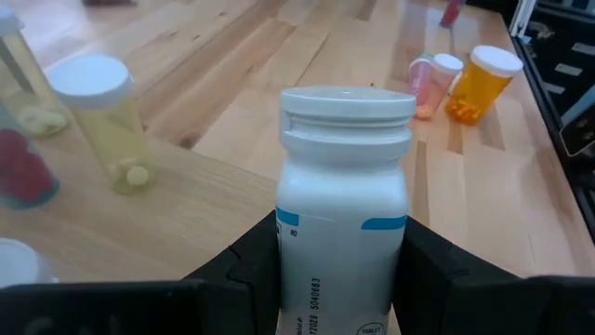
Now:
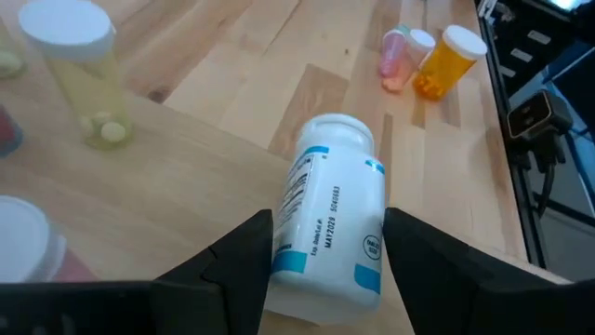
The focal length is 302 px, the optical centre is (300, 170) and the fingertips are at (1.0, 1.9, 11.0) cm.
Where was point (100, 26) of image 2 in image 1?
[117, 76]
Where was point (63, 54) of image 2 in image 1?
[83, 104]
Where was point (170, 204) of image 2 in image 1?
[187, 245]
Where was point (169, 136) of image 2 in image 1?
[192, 178]
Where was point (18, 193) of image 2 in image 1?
[45, 239]
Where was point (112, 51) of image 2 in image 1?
[135, 101]
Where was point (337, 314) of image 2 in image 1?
out of view
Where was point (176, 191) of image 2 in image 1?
[194, 231]
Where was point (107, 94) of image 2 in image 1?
[130, 140]
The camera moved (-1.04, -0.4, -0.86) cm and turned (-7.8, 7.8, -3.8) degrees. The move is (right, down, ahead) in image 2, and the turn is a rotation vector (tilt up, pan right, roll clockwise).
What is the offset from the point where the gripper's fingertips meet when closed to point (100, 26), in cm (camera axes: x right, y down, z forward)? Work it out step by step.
In image 1: (117, 76)
Lens distortion: small
Corrected for the turn = (117, 76) rotated by (7.8, -7.8, 3.8) degrees = (51, 0)
Disparity in x = 51 - 100 = -49 px
Pixels from centre = 51 - 300 = -249 px
Depth = (focal length × move right - pixels from centre × move ahead) / disparity = (302 × (-1.04) - (-249) × (-0.86)) / (-49) = (-314.08 - 214.14) / (-49) = -528.22 / (-49) = 10.8 cm
Right of the camera = (x - centre x) × depth / focal length = (100 - 300) × 10.8 / 302 = -7.2 cm
Down from the camera = (y - centre y) × depth / focal length = (26 - 170) × 10.8 / 302 = -5.1 cm
From the fingertips = (right, down, depth) - fingertips = (-7.2, -5.1, 10.8) - (1.0, 1.9, 11.0) = (-8.2, -7.0, -0.2) cm
Between the fingers? no
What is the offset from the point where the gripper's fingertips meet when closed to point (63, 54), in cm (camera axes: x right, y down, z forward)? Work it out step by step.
In image 1: (83, 104)
Lens distortion: small
Corrected for the turn = (83, 104) rotated by (7.8, -7.8, 3.8) degrees = (8, 30)
Disparity in x = 8 - 63 = -55 px
Pixels from centre = 8 - 300 = -292 px
Depth = (focal length × move right - pixels from centre × move ahead) / disparity = (302 × (-1.04) - (-292) × (-0.86)) / (-55) = (-314.08 - 251.12) / (-55) = -565.2 / (-55) = 10.3 cm
Right of the camera = (x - centre x) × depth / focal length = (63 - 300) × 10.3 / 302 = -8.1 cm
Down from the camera = (y - centre y) × depth / focal length = (54 - 170) × 10.3 / 302 = -4.0 cm
From the fingertips = (right, down, depth) - fingertips = (-8.1, -4.0, 10.3) - (1.0, 1.9, 11.0) = (-9.1, -5.9, -0.7) cm
Between the fingers? no
